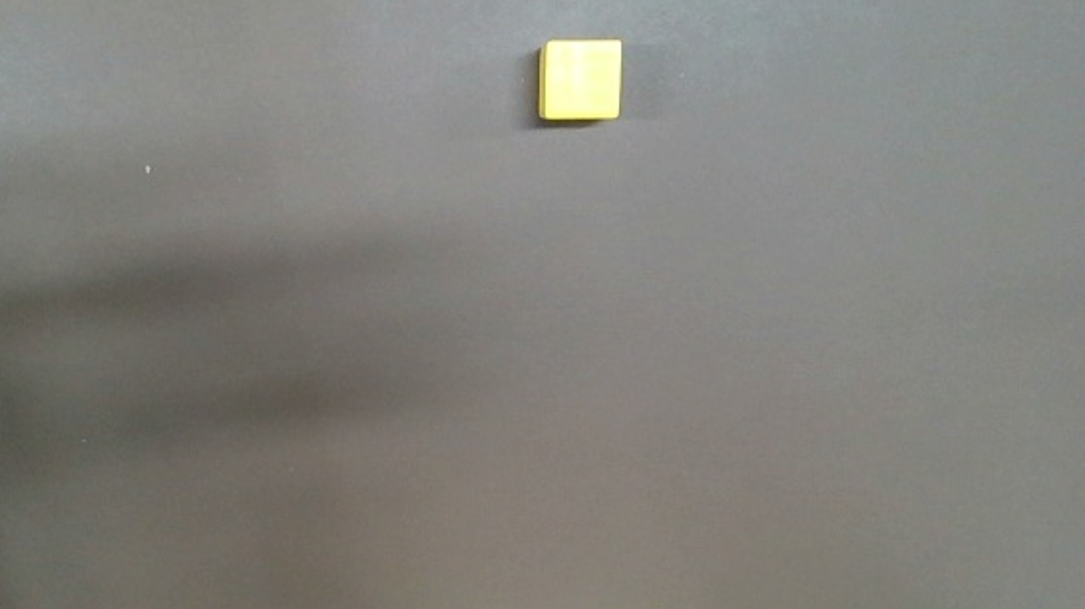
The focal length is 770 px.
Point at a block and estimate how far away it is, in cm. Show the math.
Pixel: (578, 68)
Edge pixels: (540, 80), (620, 80)
Apparent size = 620 - 540 = 80 px
Physical size ≈ 5.3 cm
Depth = focal length · physical size / apparent size = 770 · 5.3 / 80 = 51.0 cm
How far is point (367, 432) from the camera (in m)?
0.637
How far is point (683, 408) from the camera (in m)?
0.622
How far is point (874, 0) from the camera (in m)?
0.526
